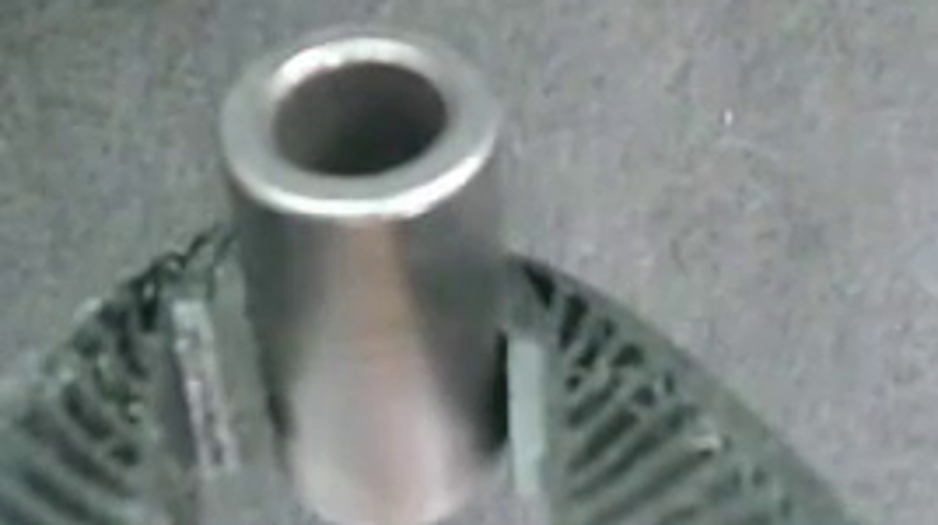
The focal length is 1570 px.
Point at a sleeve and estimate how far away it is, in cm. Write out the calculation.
Position in the image: (362, 260)
Edges: (246, 289), (505, 276)
Size in the image = sqrt((505 - 246)**2 + (289 - 276)**2) = 259 px
True size ~ 1.8 cm
Depth = focal length * true size / size in the image = 1570 * 1.8 / 259 = 10.9 cm
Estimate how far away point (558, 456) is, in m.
0.103
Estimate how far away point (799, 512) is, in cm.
9.6
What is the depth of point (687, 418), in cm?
10.5
